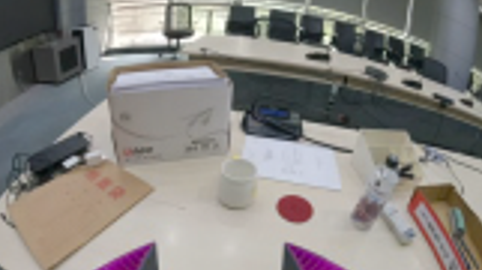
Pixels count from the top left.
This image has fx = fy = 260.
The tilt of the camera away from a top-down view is 60°.
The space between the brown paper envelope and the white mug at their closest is 0.169 m.
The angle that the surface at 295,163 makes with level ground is 1°.
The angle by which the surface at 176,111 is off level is 90°.
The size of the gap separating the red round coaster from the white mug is 0.066 m.
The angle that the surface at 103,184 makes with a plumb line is 89°.
